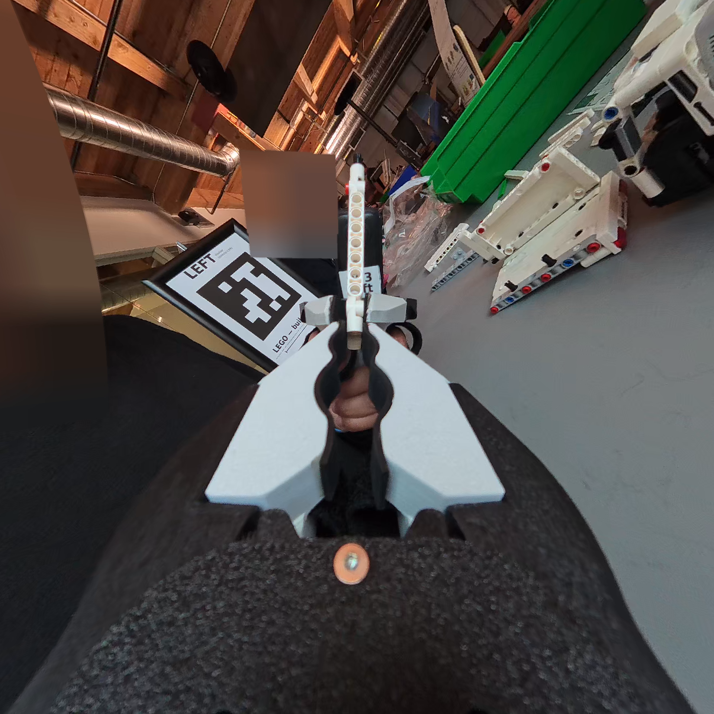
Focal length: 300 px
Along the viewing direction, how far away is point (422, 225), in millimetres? 580 mm
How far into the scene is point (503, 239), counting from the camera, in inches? 10.8 in
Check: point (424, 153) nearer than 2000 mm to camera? no
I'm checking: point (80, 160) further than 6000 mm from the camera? no
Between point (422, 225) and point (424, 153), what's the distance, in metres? 3.299 m
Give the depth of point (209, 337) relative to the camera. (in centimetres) 272.1 cm
